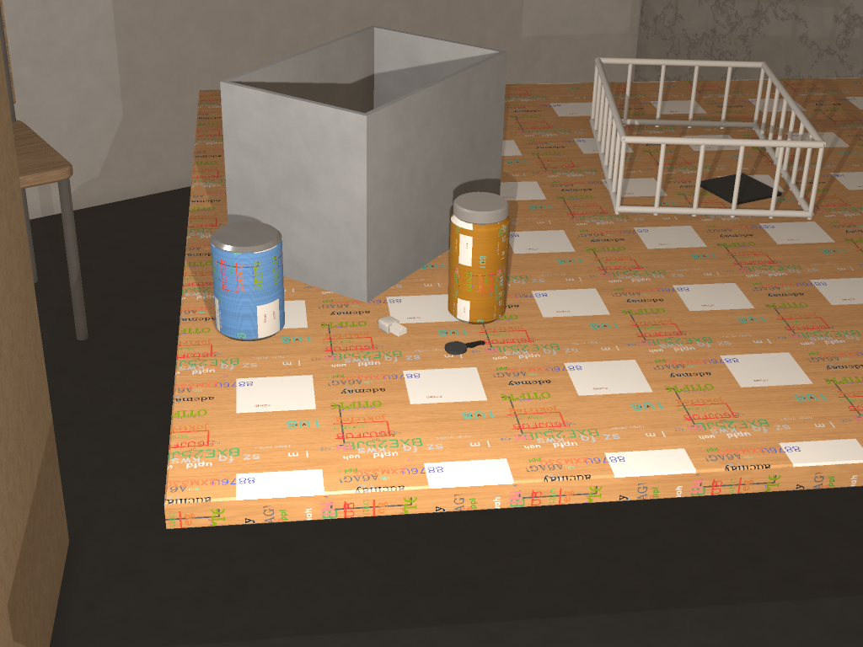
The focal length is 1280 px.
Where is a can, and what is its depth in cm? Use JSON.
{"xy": [248, 280], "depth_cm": 132.2}
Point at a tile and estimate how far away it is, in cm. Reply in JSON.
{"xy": [747, 189], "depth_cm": 176.6}
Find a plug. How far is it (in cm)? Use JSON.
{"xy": [391, 326], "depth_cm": 137.7}
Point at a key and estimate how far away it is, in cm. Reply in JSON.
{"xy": [461, 346], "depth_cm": 135.3}
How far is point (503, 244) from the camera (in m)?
1.367
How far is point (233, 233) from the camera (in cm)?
133.7
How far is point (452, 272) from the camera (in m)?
1.387
